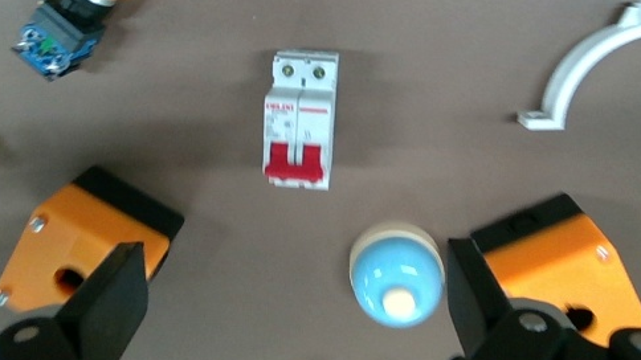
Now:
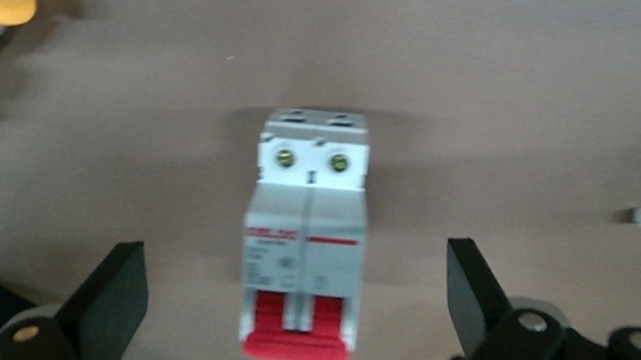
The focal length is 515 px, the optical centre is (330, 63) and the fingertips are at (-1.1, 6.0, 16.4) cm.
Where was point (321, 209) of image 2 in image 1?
[308, 95]
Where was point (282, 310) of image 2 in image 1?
[286, 153]
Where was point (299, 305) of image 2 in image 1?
[296, 149]
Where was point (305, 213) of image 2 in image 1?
[298, 96]
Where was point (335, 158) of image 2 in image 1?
[317, 69]
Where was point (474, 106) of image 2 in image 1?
[409, 45]
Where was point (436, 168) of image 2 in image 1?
[386, 86]
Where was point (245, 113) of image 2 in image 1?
[264, 53]
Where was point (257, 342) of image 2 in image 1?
[272, 169]
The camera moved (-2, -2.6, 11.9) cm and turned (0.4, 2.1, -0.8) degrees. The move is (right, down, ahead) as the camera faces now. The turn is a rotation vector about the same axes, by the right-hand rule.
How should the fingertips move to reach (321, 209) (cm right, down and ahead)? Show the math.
In image 1: (308, 95)
Lens distortion: small
Corrected for the turn = (308, 95) rotated by (-0.4, -2.1, 0.8) degrees = (289, 98)
Shift in y = 98 - 209 = -111 px
Pixels from centre = 98 - 63 = 35 px
Depth = (focal length * move down - pixels from centre * move ahead) / shift = (515 * (-2.6) - 35 * 11.9) / (-111) = (-1339 - 416.5) / (-111) = -1755.5 / (-111) = 15.8 cm
Right of the camera = (x - centre x) * depth / focal length = (321 - 330) * 15.8 / 515 = -0.3 cm
Down from the camera = (y - centre y) * depth / focal length = (209 - 63) * 15.8 / 515 = 4.5 cm
From the fingertips = (right, down, depth) - fingertips = (-0.3, 4.5, 15.8) - (-1.1, 6.0, 16.4) = (0.8, -1.5, -0.6) cm
Between the fingers? maybe
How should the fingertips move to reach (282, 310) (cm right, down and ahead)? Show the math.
In image 1: (286, 153)
Lens distortion: small
Corrected for the turn = (286, 153) rotated by (-0.4, -2.1, 0.8) degrees = (266, 156)
Shift in y = 156 - 310 = -154 px
Pixels from centre = 156 - 63 = 93 px
Depth = (focal length * move down - pixels from centre * move ahead) / shift = (515 * (-2.6) - 93 * 11.9) / (-154) = (-1339 - 1106.7) / (-154) = -2445.7 / (-154) = 15.9 cm
Right of the camera = (x - centre x) * depth / focal length = (282 - 330) * 15.9 / 515 = -1.5 cm
Down from the camera = (y - centre y) * depth / focal length = (310 - 63) * 15.9 / 515 = 7.6 cm
From the fingertips = (right, down, depth) - fingertips = (-1.5, 7.6, 15.9) - (-1.1, 6.0, 16.4) = (-0.4, 1.6, -0.5) cm
Between the fingers? maybe
